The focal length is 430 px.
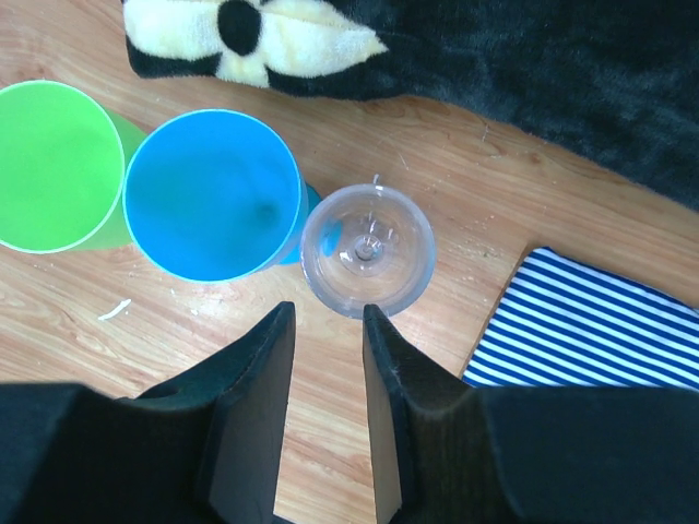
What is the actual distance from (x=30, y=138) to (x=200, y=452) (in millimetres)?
243

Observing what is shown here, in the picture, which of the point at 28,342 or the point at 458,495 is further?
the point at 28,342

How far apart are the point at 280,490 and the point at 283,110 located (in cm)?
32.9

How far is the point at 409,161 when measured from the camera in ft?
1.171

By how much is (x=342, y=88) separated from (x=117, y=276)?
264 millimetres

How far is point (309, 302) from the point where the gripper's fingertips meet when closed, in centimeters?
21.8

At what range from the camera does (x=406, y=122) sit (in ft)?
1.169

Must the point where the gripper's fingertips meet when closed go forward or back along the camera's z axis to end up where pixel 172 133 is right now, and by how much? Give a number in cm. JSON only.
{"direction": "forward", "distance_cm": 5.3}

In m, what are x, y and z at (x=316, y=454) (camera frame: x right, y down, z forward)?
(-0.026, 0.170, 0.367)

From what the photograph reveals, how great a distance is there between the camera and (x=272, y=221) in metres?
0.314

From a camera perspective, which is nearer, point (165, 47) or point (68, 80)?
point (165, 47)

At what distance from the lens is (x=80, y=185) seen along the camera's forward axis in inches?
10.34

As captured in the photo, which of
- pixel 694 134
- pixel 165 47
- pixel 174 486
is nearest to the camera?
pixel 174 486

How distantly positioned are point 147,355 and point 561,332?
1.150 feet

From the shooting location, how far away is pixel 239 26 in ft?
0.767

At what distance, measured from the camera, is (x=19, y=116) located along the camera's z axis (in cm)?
21.2

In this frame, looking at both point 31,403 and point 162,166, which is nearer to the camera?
point 31,403

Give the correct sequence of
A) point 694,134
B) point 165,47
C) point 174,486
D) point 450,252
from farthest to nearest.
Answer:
point 450,252 > point 165,47 > point 694,134 > point 174,486

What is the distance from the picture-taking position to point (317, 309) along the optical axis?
0.364 m

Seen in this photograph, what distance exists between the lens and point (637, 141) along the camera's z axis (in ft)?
0.692

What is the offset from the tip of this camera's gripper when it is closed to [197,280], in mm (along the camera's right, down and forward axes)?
(-63, -10, 49)

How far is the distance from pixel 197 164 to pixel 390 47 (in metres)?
0.121

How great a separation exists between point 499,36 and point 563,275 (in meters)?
0.204

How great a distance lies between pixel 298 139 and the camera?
1.184ft

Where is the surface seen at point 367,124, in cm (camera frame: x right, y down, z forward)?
(1.8, -11.3, 35.8)

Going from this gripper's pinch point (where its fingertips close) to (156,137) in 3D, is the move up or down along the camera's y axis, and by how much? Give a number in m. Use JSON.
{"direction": "up", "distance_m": 0.077}

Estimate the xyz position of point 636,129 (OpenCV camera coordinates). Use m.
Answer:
(0.144, -0.064, 0.208)
